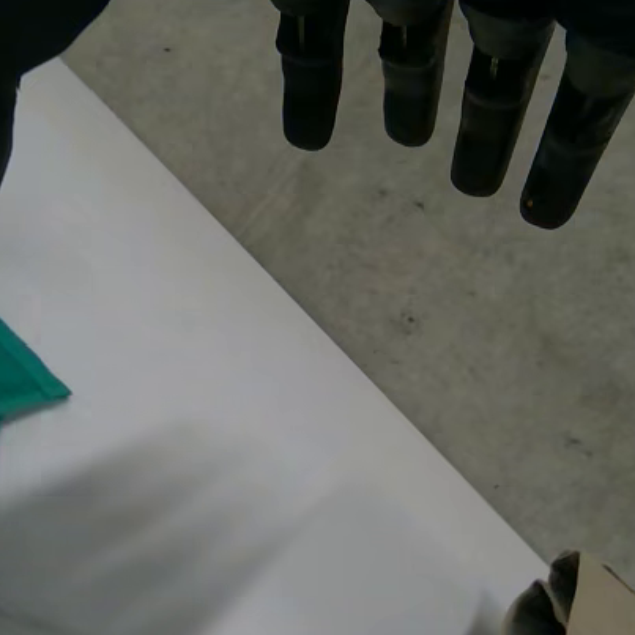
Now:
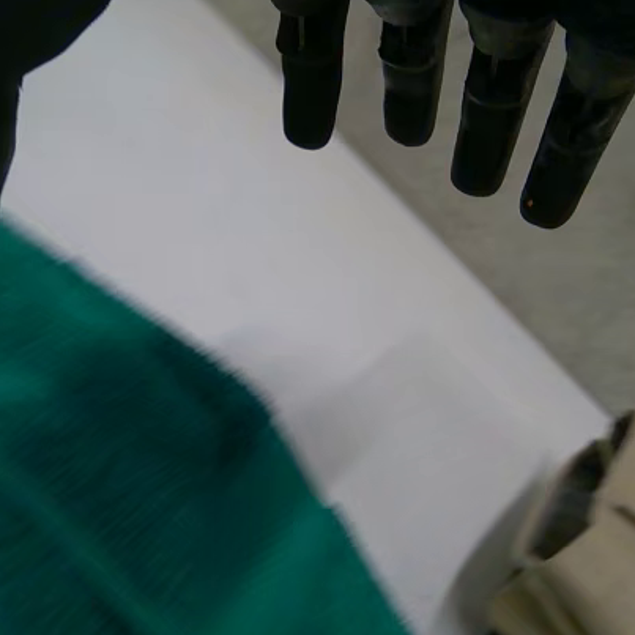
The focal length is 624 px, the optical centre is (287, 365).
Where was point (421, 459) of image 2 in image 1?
[373, 605]
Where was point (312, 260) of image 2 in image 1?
[256, 399]
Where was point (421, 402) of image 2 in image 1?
[367, 544]
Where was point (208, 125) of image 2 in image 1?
[153, 264]
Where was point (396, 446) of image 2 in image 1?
[349, 593]
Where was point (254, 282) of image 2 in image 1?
[204, 423]
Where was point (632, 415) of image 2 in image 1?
[577, 558]
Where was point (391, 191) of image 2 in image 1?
[320, 328]
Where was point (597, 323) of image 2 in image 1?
[516, 457]
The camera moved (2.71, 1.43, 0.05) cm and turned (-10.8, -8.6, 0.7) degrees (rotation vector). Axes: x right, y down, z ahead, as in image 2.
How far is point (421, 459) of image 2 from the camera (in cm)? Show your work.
In image 1: (373, 605)
Lens distortion: small
With the camera's turn undone = (373, 605) rotated by (10.8, 8.6, -0.7) degrees = (466, 481)
Disparity in x = 466 - 421 = 45 px
Pixels from centre = 466 - 287 = 179 px
Depth = (focal length * move right - pixels from centre * move ahead) / disparity = (624 * 2.71 - 179 * 0.05) / 45 = (1691.04 - 8.95) / 45 = 1682.09 / 45 = 37.4 cm
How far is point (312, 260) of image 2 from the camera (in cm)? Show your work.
In image 1: (256, 399)
Lens distortion: small
With the camera's turn undone = (256, 399) rotated by (10.8, 8.6, -0.7) degrees = (350, 280)
Disparity in x = 350 - 312 = 38 px
Pixels from centre = 350 - 287 = 63 px
Depth = (focal length * move right - pixels from centre * move ahead) / disparity = (624 * 2.71 - 63 * 0.05) / 38 = (1691.04 - 3.15) / 38 = 1687.89 / 38 = 44.4 cm
